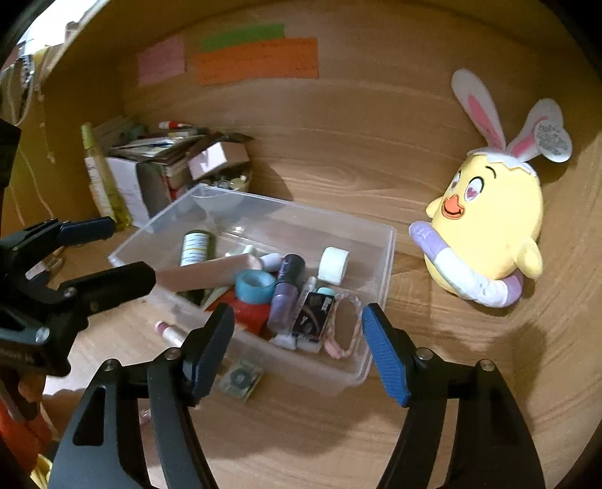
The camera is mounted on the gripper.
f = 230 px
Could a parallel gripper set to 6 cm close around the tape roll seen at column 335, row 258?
yep
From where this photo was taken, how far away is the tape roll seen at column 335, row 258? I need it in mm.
It's 240 mm away.
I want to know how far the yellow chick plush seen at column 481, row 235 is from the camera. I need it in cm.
Looks like 16.9 cm.
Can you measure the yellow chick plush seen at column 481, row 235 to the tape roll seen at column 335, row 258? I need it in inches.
Looks like 6.1 in.
